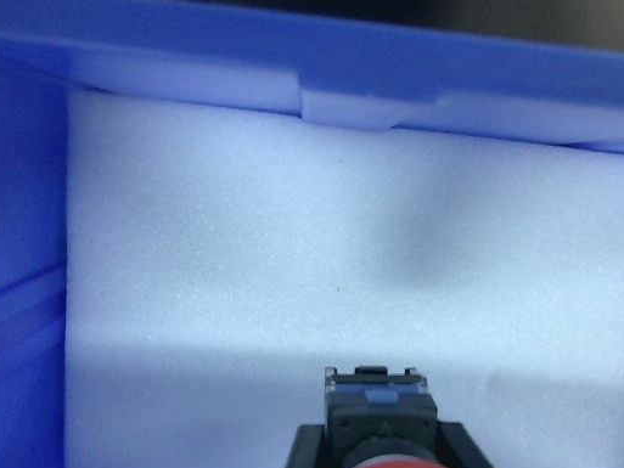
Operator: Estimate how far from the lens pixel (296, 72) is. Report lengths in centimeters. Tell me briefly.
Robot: Pixel (296, 72) appears at a camera distance of 11.6 cm.
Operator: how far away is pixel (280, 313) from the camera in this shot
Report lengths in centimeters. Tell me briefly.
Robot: The estimated depth of pixel (280, 313) from the camera is 23.7 cm.
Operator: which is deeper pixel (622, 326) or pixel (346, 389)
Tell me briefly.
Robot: Measured from the camera, the farther of pixel (622, 326) and pixel (346, 389) is pixel (622, 326).
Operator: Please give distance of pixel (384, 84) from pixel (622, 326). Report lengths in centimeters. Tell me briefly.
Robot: Pixel (384, 84) and pixel (622, 326) are 18.2 cm apart.
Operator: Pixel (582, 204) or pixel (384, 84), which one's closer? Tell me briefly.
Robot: Between pixel (582, 204) and pixel (384, 84), the nearer to the camera turns out to be pixel (384, 84).
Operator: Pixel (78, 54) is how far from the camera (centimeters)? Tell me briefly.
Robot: In camera coordinates, pixel (78, 54) has a depth of 12.6 cm.
